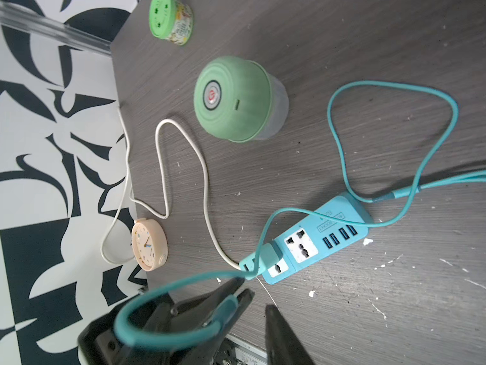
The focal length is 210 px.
Which of left or right would make the claim 'the green-lidded jar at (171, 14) isn't on the gripper's ___' the truth, judging by the camera view?
(A) right
(B) left
=> (A)
If you flipped this picture across its horizontal axis, on which side of the green-lidded jar would the blue power strip be: left or right?
(A) left
(B) right
=> (B)
On a centred gripper, which side is a bumper pad against the blue power strip least needed, left or right?
(A) right
(B) left
=> (B)
